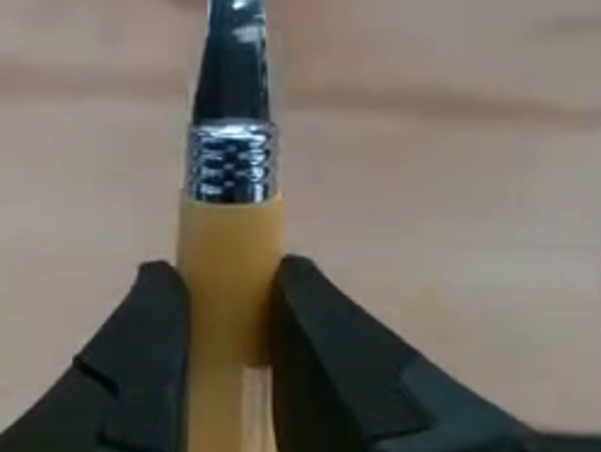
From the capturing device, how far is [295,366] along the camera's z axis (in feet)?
0.257

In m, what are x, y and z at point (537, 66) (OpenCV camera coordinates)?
(0.054, -0.038, 0.194)

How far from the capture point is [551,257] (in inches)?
8.04

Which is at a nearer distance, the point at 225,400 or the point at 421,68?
the point at 225,400

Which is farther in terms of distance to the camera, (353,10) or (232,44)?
(353,10)

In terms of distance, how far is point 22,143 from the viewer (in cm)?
19.1

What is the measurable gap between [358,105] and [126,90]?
0.057 meters

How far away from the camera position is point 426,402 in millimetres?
72

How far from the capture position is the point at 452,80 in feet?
0.636

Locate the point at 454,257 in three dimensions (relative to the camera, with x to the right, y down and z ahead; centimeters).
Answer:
(3.6, 0.7, 20.3)

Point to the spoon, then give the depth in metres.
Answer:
[232,88], 0.099 metres

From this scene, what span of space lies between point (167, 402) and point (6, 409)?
0.160 metres

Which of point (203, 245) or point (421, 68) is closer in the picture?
point (203, 245)

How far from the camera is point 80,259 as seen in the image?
198mm

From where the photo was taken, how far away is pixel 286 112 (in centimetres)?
19.3

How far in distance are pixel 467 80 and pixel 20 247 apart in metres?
0.119

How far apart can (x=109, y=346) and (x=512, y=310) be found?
148mm

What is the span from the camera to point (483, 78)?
0.637 feet
